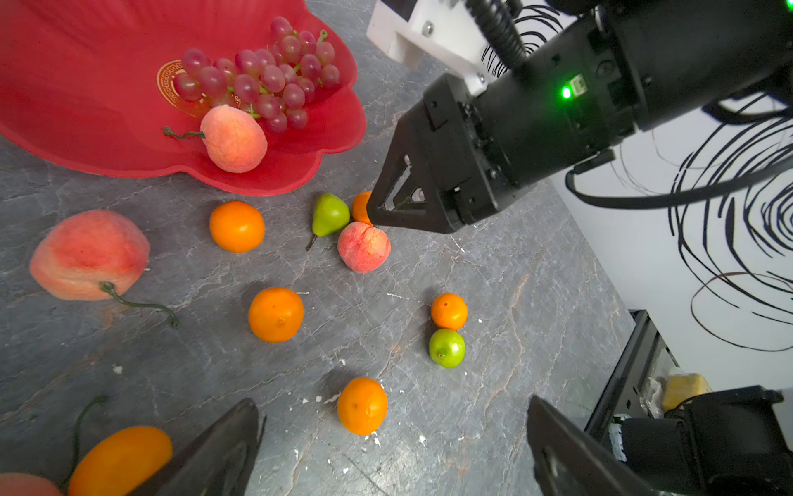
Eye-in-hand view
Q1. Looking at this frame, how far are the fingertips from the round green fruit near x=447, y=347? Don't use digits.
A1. one hundred forty-five millimetres

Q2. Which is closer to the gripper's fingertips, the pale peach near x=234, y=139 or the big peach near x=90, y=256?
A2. the big peach

